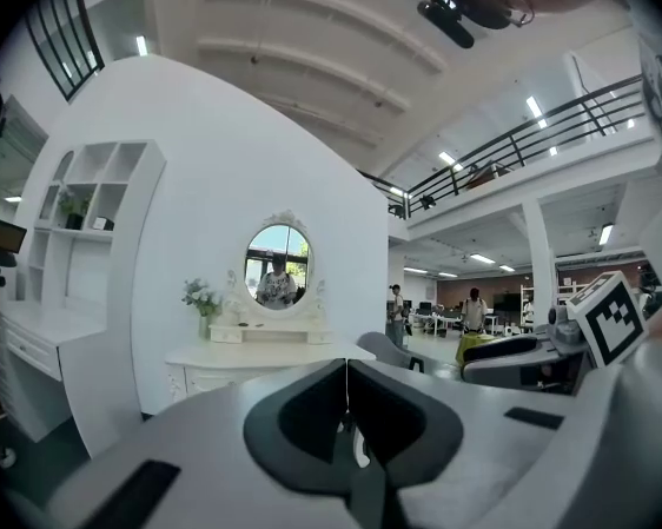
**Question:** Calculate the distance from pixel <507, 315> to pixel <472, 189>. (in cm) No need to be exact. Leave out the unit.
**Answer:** 520

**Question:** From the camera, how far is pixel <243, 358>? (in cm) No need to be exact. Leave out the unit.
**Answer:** 68

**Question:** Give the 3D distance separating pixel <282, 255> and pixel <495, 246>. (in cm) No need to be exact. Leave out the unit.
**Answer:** 510

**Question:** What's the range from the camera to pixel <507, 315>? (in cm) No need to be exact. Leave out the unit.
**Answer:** 429

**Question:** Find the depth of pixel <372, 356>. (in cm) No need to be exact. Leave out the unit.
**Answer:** 85

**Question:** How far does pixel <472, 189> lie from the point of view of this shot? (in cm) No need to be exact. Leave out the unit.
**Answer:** 221

